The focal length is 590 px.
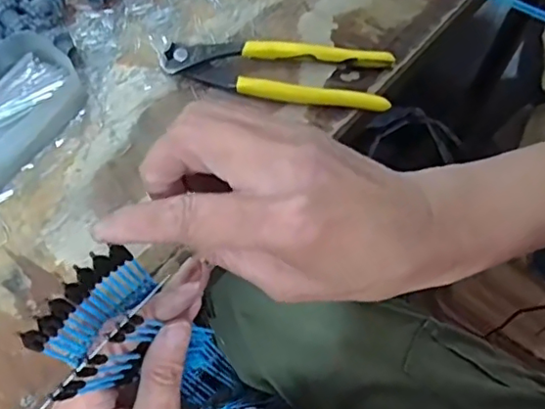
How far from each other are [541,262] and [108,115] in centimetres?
30.5

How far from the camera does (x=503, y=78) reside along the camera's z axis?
41.06 inches

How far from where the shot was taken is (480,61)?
3.491ft

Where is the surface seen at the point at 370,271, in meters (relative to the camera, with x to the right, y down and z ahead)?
(0.040, 0.027, 0.243)

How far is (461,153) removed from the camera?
1.132m

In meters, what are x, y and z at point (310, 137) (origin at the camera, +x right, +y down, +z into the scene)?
(0.015, -0.027, 0.236)

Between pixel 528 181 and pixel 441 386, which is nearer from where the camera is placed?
pixel 528 181

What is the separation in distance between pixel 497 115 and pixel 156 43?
0.815 meters

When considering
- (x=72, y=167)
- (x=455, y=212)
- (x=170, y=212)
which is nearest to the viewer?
(x=170, y=212)

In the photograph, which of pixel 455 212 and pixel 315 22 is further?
pixel 315 22

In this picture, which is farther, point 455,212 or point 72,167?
point 72,167

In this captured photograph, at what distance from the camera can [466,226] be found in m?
0.267

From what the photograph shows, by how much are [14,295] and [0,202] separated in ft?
0.228

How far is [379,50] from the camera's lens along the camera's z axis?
0.437 meters

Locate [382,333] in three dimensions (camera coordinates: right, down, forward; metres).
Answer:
(0.082, 0.097, 0.446)

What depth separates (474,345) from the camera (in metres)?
0.481

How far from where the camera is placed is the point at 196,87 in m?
0.436

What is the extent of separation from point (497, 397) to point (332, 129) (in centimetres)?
23.6

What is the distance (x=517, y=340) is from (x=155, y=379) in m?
0.875

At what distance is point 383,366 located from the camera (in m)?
0.430

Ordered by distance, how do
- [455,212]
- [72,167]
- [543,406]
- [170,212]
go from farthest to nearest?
[543,406] > [72,167] > [455,212] > [170,212]

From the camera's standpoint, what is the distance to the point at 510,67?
1.020 meters

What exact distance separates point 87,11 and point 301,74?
0.182 meters
